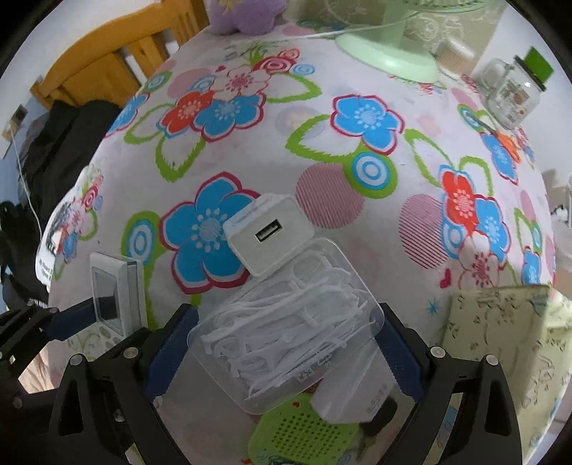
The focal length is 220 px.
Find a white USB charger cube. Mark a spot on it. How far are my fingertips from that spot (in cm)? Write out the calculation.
Where the fingertips would meet: pixel (286, 305), depth ≈ 12.9 cm
White USB charger cube: pixel (269, 231), depth ≈ 10.6 cm
Ahead = object depth − fingertip depth = 10.6 − 12.9 = -2.3 cm
Right of the fingertips ≈ -0.8 cm
Down from the fingertips ≈ -4.3 cm
Distance = √(ahead² + right² + down²) = √((-2.3)² + (-0.8)² + (-4.3)²) = 4.9 cm
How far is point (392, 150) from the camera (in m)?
0.172
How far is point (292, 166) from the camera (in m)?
0.170
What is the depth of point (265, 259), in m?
0.106
